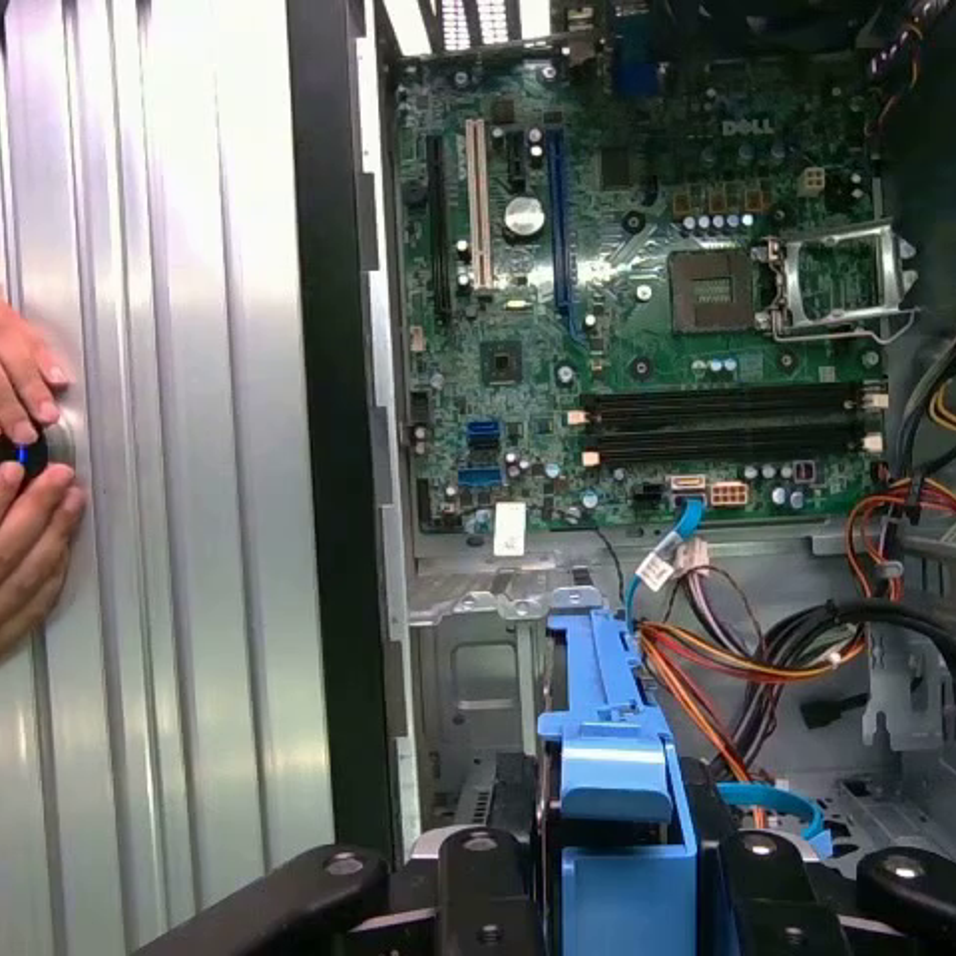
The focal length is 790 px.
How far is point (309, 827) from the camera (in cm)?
42.9
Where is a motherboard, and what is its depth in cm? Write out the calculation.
Location: (604, 373)
Edge pixels: (634, 93), (647, 521)
Apparent span = sqrt((647 - 634)^2 + (521 - 93)^2) = 428 px
Real span: about 22.1 cm
Depth = focal length * real span / apparent span = 790 * 22.1 / 428 = 40.8 cm
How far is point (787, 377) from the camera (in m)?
0.406
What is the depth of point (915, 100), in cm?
37.0
